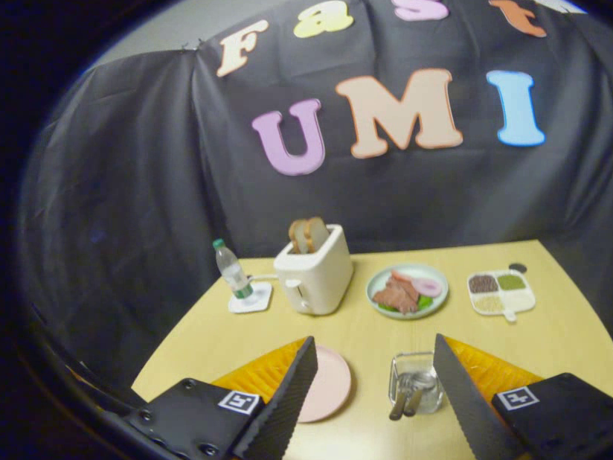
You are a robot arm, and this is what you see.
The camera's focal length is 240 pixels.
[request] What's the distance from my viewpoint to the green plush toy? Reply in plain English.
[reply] The camera can't see the green plush toy from here.
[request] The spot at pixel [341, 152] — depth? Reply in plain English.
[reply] The image puts the spot at pixel [341, 152] at a depth of 756 millimeters.
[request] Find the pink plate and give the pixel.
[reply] [329, 381]
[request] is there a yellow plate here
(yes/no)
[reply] no
